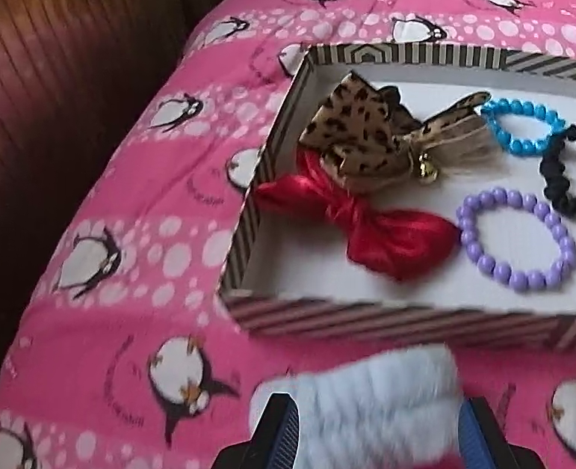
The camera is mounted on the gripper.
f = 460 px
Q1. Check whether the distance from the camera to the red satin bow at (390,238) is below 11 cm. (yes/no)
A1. no

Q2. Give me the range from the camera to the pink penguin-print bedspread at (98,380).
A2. 22.2 cm

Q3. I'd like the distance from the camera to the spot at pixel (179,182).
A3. 30.4 cm

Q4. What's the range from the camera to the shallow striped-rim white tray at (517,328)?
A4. 17.0 cm

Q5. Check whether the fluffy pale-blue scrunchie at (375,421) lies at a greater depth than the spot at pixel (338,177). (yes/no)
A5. no

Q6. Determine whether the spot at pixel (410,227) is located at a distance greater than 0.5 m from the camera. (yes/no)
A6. no

